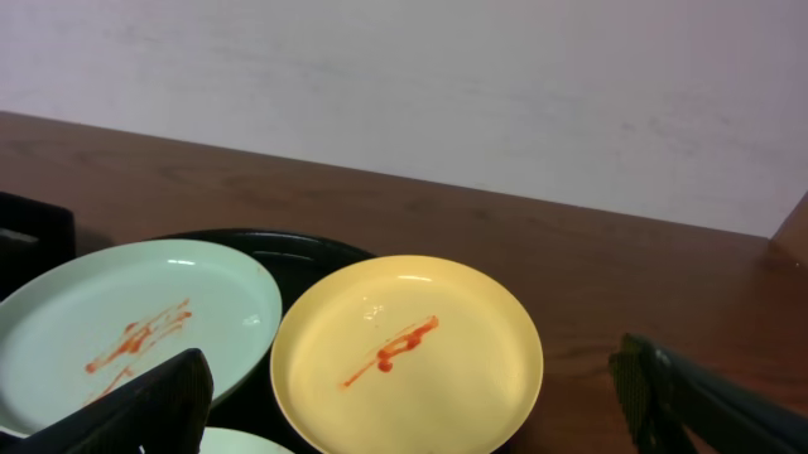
What is the distance that the fingertips are from the yellow plate located at x=407, y=349 (millimeters)?
Answer: 213 millimetres away.
